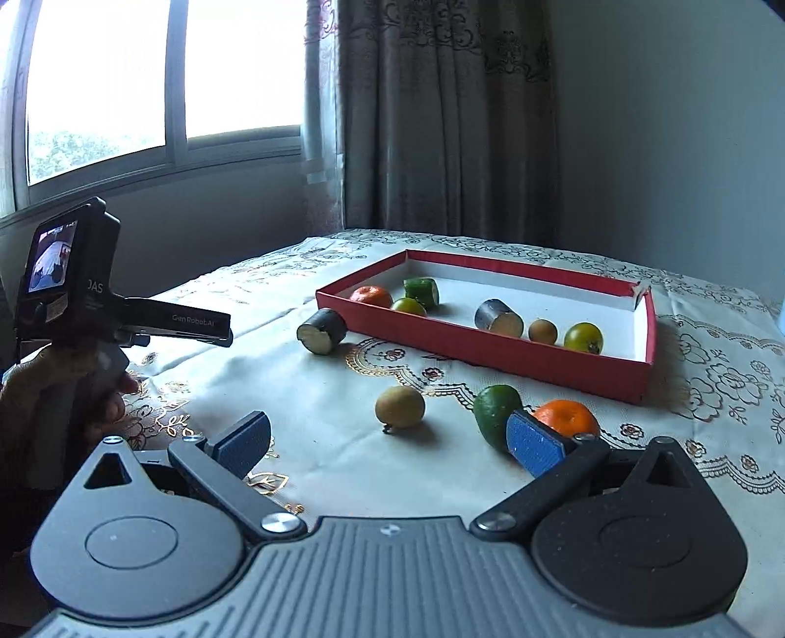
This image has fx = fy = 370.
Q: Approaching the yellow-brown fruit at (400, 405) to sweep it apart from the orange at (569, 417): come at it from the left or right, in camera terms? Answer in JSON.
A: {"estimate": "right"}
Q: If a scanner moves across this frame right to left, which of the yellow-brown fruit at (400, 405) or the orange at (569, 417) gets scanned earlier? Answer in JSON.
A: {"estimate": "the orange"}
